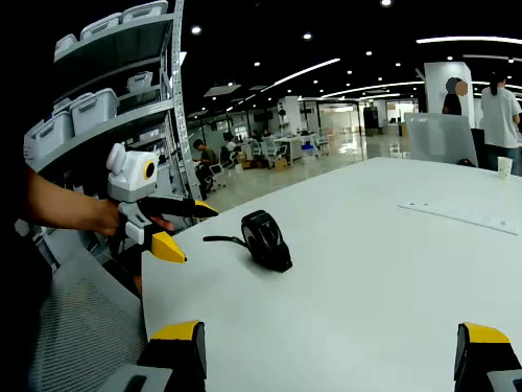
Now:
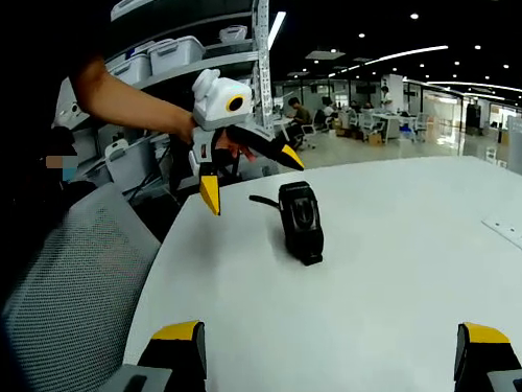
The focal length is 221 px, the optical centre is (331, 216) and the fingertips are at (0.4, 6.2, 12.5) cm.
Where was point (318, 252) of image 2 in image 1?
[289, 259]
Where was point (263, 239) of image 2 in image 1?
[237, 266]
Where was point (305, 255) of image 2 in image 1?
[279, 264]
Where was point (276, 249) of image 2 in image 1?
[250, 268]
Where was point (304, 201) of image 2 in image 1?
[269, 223]
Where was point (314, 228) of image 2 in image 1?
[279, 243]
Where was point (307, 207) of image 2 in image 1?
[272, 227]
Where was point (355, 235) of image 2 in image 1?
[308, 242]
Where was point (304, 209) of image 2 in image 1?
[271, 229]
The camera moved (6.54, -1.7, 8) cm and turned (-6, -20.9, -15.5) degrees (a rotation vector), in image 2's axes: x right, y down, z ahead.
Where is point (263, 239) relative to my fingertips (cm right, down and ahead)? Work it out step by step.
Same point in image 1: (237, 266)
Lens distortion: too large to triangulate
Depth ≈ 33.0 cm
Right of the camera ≈ -10.6 cm
Down from the camera ≈ 3.7 cm
From the fingertips = (right, down, depth) − fingertips = (-10.6, 3.7, 33.0) − (0.4, 6.2, 12.5) = (-11.0, -2.5, 20.5) cm
Would closing now pinch that exact spot? no
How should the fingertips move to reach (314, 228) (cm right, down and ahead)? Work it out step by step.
Same point in image 1: (279, 243)
Lens distortion: small
Corrected for the turn = (279, 243) rotated by (6, 20.9, 15.5) degrees = (358, 216)
Disparity in x = 358 − 314 = 44 px
Pixels from centre = 358 − 331 = 27 px
Depth = (focal length × move right − pixels from centre × move ahead) / disparity = (221 × 6.54 − 27 × 8) / 44 = (1445.34 − 216) / 44 = 1229.34 / 44 = 27.9 cm
Right of the camera = (x − centre x) × depth / focal length = (314 − 331) × 27.9 / 221 = -2.1 cm
Down from the camera = (y − centre y) × depth / focal length = (228 − 216) × 27.9 / 221 = 1.5 cm
From the fingertips = (right, down, depth) − fingertips = (-2.1, 1.5, 27.9) − (0.4, 6.2, 12.5) = (-2.5, -4.7, 15.4) cm
Would closing now pinch that exact spot? no
